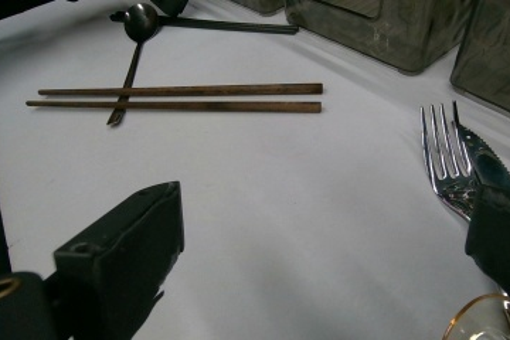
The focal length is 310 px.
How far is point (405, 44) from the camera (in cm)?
20.6
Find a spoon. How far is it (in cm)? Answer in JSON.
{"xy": [142, 23], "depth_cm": 32.0}
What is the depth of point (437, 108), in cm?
19.5
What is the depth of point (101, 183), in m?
0.199
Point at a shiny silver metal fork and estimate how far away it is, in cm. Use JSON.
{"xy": [451, 173], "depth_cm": 16.2}
